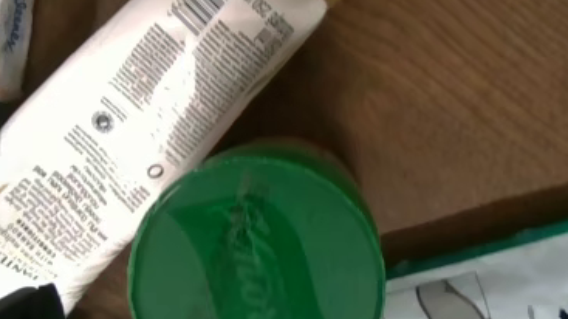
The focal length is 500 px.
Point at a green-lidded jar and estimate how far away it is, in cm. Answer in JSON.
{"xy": [259, 262], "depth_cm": 12.6}
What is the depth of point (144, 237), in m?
0.127
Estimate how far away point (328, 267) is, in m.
0.125
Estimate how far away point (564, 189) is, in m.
0.206
